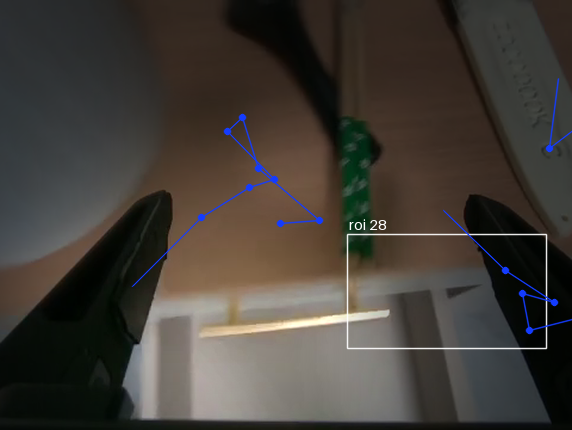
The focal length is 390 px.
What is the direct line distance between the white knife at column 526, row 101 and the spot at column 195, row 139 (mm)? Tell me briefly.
They're about 184 millimetres apart.
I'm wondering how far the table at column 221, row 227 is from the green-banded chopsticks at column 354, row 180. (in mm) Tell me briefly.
Just about 72 millimetres.
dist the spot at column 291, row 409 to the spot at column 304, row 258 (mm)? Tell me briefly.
My estimate is 420 millimetres.
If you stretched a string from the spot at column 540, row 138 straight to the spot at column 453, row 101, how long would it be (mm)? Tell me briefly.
Approximately 49 millimetres.
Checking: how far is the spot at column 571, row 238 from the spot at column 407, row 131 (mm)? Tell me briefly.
That's roughly 96 millimetres.
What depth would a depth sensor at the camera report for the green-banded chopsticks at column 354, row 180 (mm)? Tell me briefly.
Estimated at 197 millimetres.
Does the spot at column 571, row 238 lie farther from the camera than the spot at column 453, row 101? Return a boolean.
False
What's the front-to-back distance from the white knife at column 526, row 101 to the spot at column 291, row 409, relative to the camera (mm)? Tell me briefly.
by 327 millimetres
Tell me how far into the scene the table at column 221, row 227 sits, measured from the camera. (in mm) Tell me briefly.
It's roughly 205 millimetres from the lens.
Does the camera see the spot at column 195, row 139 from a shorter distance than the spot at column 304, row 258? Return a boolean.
False
